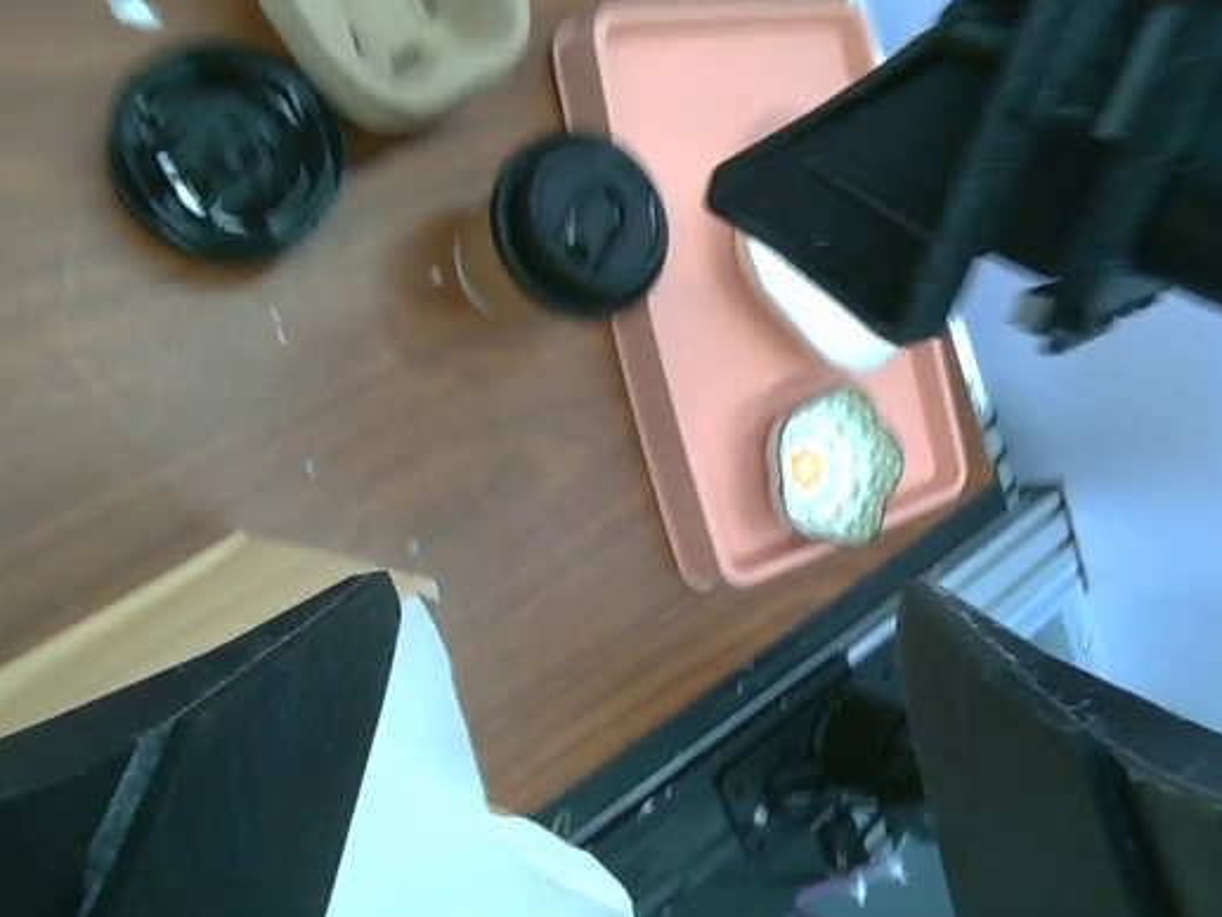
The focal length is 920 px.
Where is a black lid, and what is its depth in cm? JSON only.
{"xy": [223, 157], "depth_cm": 39.6}
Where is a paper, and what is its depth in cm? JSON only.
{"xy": [459, 901], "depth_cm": 20.1}
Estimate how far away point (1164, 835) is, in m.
0.067
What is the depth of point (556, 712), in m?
0.511
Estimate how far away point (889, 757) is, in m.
0.553
